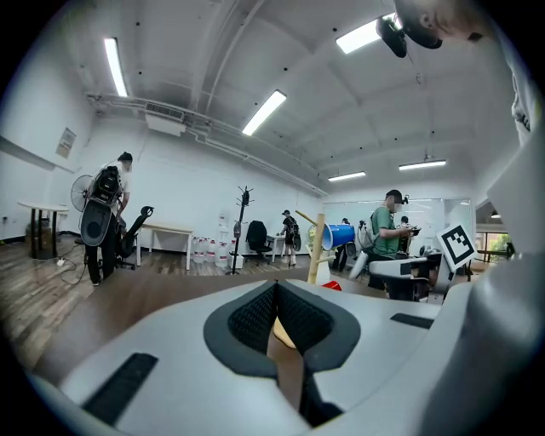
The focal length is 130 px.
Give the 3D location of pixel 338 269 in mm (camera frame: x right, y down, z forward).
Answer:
(1860, 1528, 3295)

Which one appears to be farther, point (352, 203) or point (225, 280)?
point (352, 203)

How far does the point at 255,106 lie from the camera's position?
233.0 cm

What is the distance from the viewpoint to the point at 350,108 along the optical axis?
2.01m

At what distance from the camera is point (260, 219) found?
12.248 feet

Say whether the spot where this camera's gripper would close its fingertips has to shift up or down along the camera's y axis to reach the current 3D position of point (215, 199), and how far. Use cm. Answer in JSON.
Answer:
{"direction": "up", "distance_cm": 46.7}

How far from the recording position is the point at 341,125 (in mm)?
2561

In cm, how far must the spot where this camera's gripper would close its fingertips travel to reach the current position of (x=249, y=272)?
261.1

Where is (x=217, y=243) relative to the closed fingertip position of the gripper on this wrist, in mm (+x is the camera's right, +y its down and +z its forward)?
(-1287, 566, 2673)

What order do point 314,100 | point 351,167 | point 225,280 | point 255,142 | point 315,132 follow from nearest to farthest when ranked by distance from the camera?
point 225,280 → point 314,100 → point 315,132 → point 255,142 → point 351,167

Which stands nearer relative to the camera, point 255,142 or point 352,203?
point 255,142

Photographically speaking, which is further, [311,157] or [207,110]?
[311,157]

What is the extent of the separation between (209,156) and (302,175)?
3232 millimetres

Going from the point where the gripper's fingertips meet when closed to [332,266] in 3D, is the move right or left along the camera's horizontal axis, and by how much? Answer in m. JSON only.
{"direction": "right", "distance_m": 1.792}

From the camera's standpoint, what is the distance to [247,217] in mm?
3510

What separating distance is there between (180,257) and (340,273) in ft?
12.71

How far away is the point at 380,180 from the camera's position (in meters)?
3.55

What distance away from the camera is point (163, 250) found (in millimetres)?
2369

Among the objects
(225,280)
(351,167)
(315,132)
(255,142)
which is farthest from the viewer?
(351,167)

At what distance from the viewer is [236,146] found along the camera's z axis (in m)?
3.18

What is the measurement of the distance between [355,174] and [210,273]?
4.22 m

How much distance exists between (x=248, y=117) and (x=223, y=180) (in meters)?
1.69

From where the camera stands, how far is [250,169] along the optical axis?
11.805 feet

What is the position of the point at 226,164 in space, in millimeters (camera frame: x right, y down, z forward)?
(-1262, -1377, 3190)

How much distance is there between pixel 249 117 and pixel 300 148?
188.6cm

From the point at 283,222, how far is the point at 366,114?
3545 mm

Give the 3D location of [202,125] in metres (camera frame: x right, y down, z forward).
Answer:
(-1.586, -2.027, 2.305)
